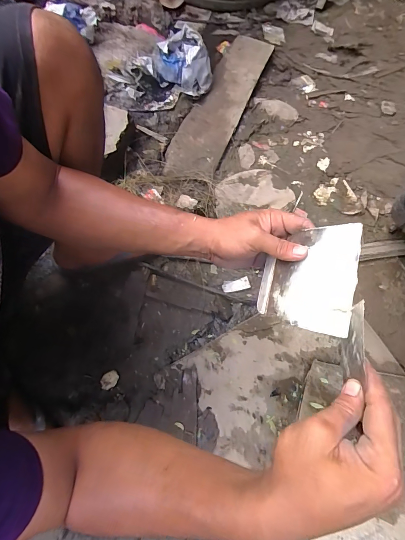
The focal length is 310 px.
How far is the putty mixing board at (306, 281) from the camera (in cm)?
35.3
